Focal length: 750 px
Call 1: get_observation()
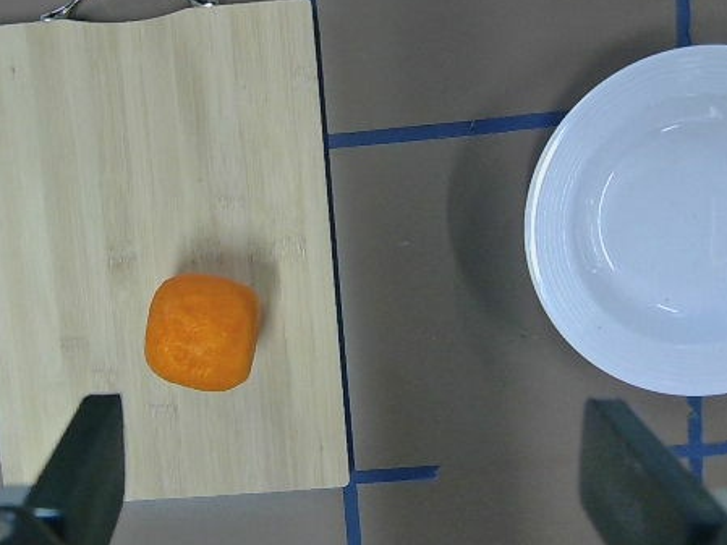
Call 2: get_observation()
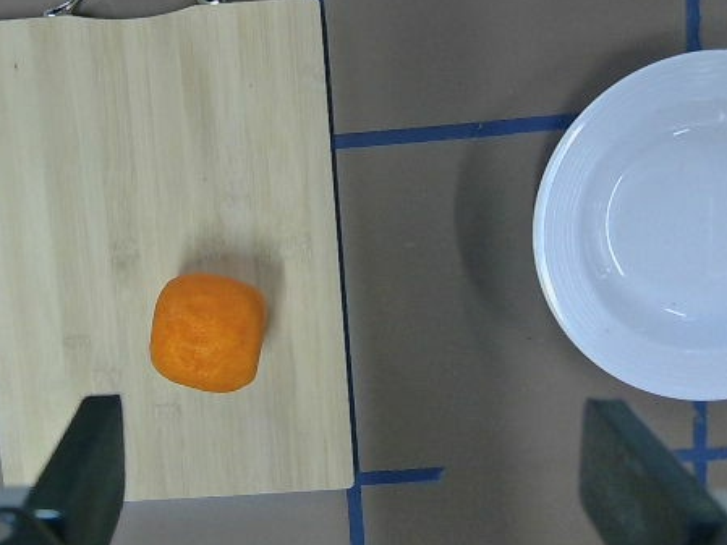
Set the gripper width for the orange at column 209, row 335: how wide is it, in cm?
I'd say 6 centimetres.
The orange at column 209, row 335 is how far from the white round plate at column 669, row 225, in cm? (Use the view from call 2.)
About 27 centimetres, straight-line.
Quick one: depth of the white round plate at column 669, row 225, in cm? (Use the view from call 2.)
Close to 44 centimetres.
